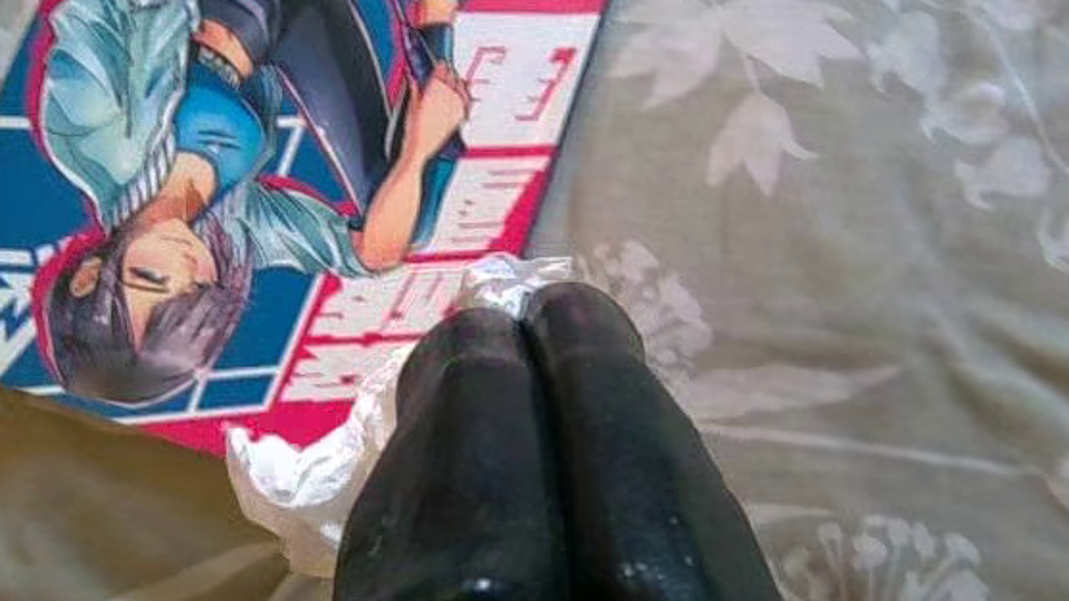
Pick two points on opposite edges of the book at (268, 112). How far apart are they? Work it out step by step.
Actual size ~ 14.1 cm
Endpoints: (28, 34), (540, 202)
Size in the image = sqrt((540 - 28)**2 + (202 - 34)**2) = 539 px
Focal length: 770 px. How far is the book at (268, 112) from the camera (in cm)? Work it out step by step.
Distance from the camera = focal length * actual size / size in the image = 770 * 14.1 / 539 = 20.1 cm
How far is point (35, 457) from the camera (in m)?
0.208
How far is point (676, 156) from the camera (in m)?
0.224
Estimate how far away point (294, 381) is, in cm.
20.1
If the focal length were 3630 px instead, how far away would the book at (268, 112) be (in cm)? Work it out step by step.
Distance from the camera = focal length * actual size / size in the image = 3630 * 14.1 / 539 = 95.0 cm
